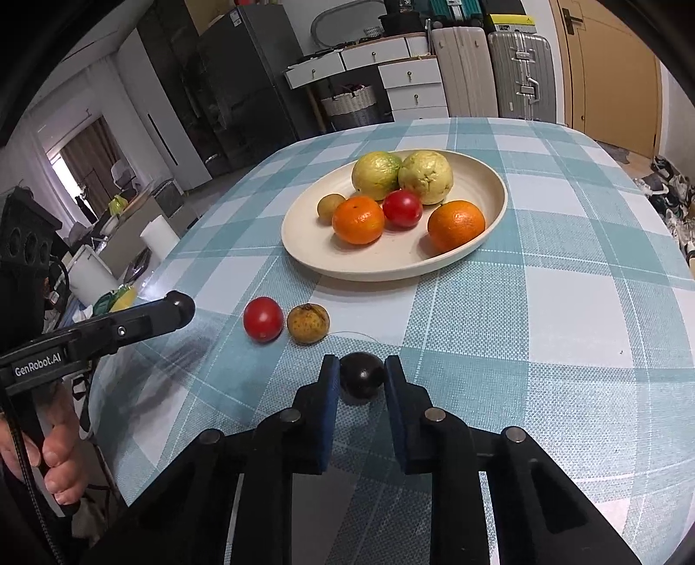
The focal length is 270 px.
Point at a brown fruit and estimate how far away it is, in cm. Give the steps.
Location: (308, 323)
Opposite edges: (288, 328), (329, 319)
Apparent size = sqrt((329 - 288)^2 + (328 - 319)^2) = 42 px
Actual size ≈ 2.8 cm
Depth = focal length * actual size / apparent size = 270 * 2.8 / 42 = 18.0 cm
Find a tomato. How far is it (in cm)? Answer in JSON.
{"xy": [263, 318], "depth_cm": 17.8}
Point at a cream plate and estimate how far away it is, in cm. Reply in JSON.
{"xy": [391, 270], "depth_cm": 16.5}
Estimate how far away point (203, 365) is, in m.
0.202
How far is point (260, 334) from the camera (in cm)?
17.9
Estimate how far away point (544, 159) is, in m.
0.262
